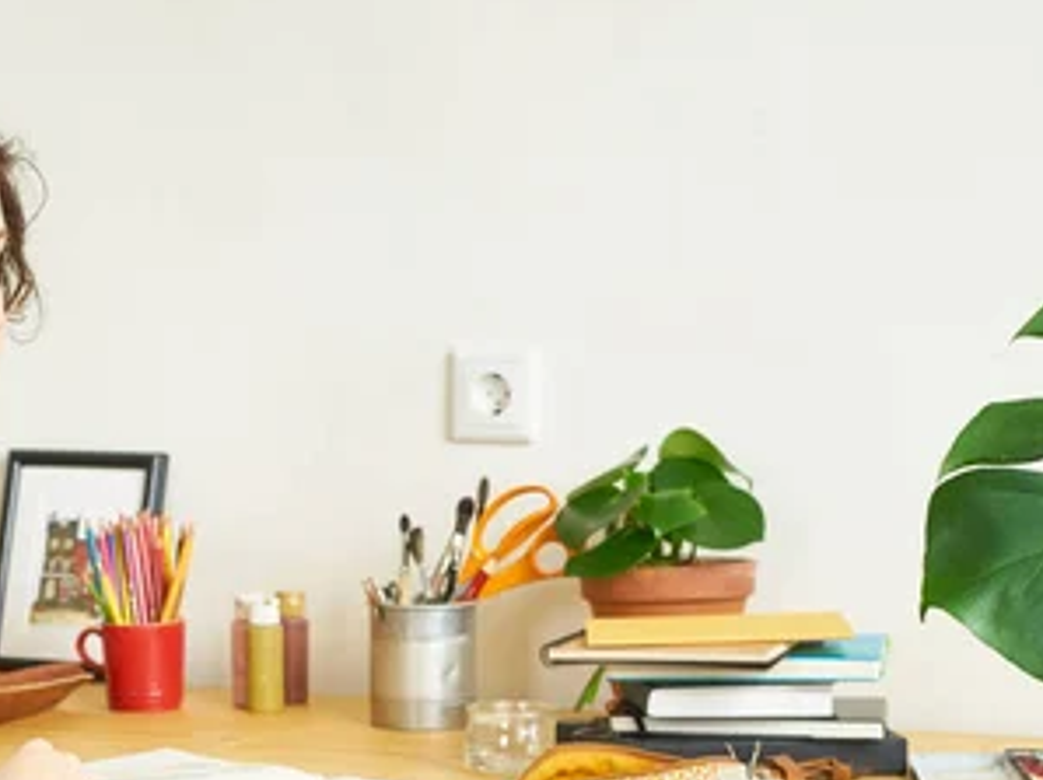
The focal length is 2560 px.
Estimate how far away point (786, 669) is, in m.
1.802
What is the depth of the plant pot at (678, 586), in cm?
192.9
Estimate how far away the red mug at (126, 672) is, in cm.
213.7
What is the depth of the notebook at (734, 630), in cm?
180.3
